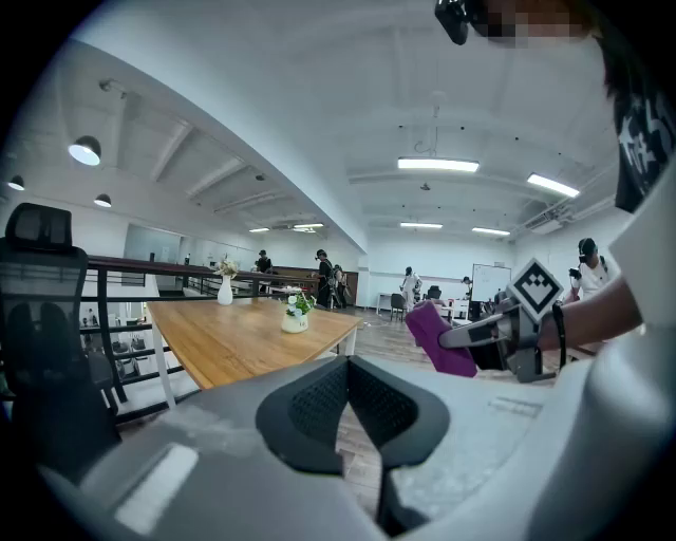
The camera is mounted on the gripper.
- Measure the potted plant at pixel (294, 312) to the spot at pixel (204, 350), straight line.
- 14.0 inches.
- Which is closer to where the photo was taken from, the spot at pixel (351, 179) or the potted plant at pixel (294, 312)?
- The potted plant at pixel (294, 312).
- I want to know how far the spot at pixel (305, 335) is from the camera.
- 26.1 inches.
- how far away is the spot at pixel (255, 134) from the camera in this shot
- 44.4 inches.
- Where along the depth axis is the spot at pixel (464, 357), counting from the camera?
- 7.5 inches.
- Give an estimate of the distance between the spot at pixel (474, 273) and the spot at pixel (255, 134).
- 180.6 inches.
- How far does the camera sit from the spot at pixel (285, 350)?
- 19.5 inches.
